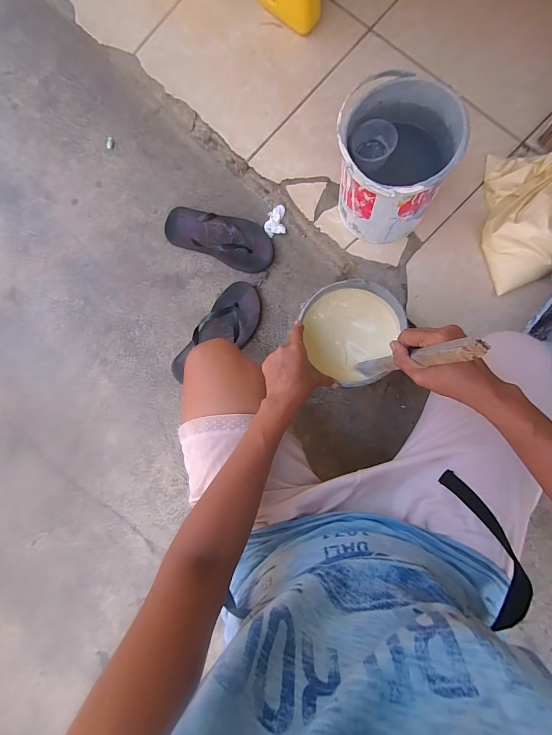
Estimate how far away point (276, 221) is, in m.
0.732
